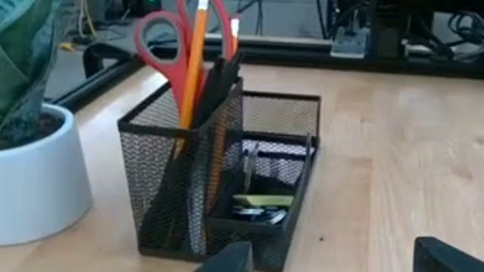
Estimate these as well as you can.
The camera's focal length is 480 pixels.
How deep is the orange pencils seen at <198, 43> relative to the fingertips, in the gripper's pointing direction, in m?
0.242

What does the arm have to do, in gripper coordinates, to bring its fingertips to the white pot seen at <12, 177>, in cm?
left by 19.9, then down by 5.9, then forward by 20.5

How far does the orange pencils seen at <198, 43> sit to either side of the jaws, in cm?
left by 7.2

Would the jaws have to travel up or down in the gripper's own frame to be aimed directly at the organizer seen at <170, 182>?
down

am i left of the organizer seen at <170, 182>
No

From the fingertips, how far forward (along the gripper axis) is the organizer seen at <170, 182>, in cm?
18.7

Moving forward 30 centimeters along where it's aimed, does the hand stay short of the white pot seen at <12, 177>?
No

